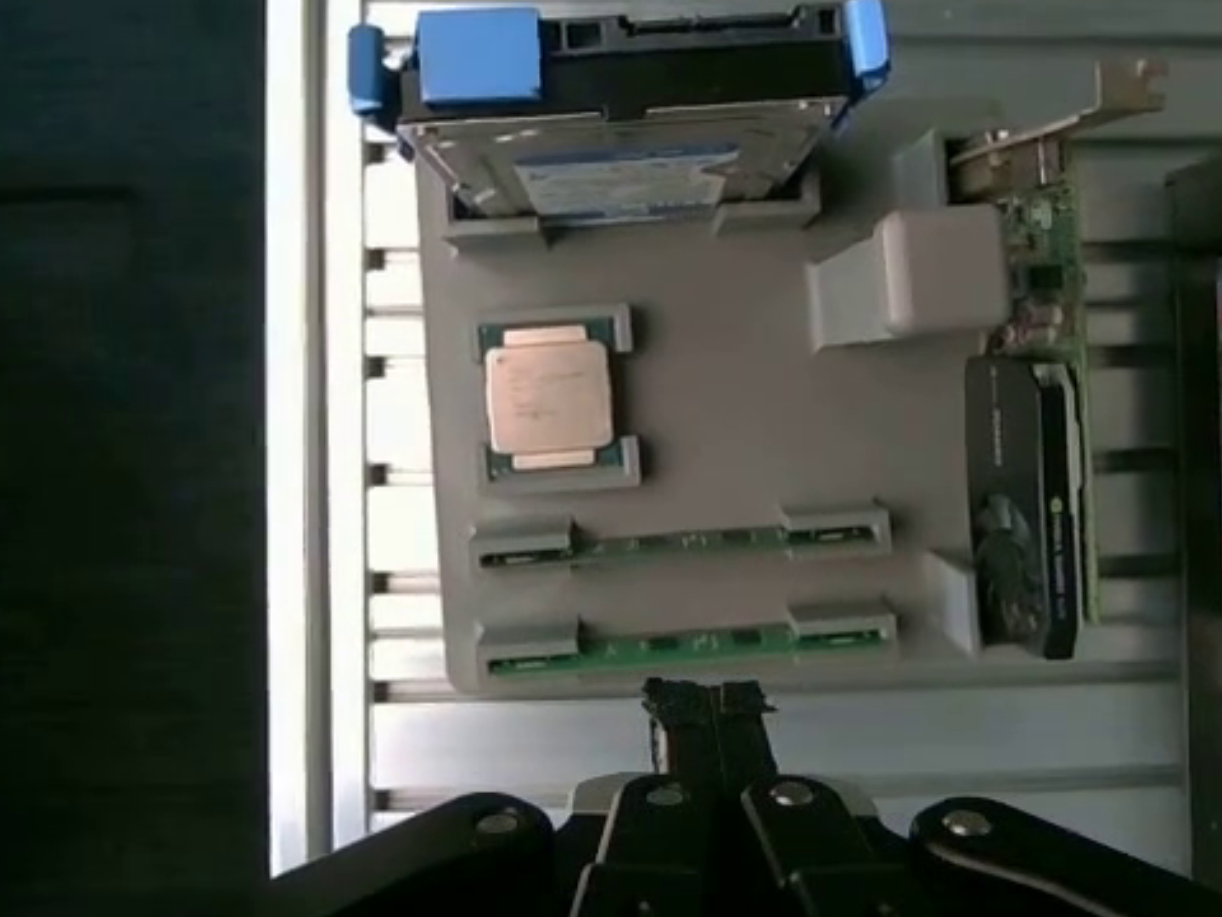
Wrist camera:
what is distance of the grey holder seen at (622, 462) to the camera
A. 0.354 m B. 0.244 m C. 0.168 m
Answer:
A
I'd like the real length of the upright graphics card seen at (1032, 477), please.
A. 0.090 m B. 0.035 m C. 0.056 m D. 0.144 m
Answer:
A
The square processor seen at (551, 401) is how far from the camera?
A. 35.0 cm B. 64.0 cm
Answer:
A
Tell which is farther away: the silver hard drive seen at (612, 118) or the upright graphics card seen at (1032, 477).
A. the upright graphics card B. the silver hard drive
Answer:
A
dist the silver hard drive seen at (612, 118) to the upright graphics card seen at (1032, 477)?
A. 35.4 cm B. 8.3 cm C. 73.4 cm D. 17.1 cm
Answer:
D
